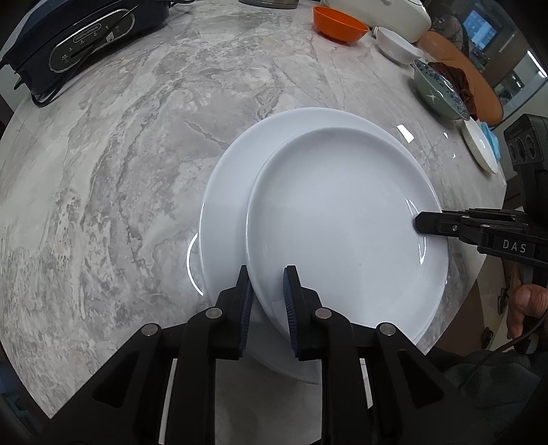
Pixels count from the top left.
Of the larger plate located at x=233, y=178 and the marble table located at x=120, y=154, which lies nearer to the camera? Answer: The larger plate.
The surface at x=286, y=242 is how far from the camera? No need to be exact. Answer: Approx. 13 centimeters.
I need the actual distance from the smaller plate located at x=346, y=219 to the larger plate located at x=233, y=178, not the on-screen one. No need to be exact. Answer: Approx. 8 centimeters.
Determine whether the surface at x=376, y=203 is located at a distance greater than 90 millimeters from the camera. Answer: Yes.
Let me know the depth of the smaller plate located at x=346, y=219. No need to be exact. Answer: Approx. 14 centimeters.
